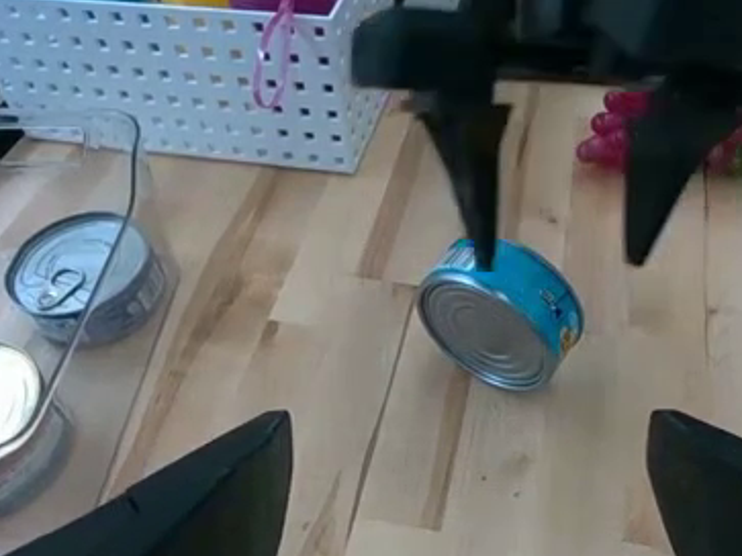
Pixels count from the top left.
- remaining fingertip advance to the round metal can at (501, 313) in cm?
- Close to 20.5 centimeters.
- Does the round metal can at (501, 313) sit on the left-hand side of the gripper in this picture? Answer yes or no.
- No.
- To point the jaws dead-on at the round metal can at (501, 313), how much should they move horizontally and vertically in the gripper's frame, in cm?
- It's 3.1 centimeters right and 5.1 centimeters down.
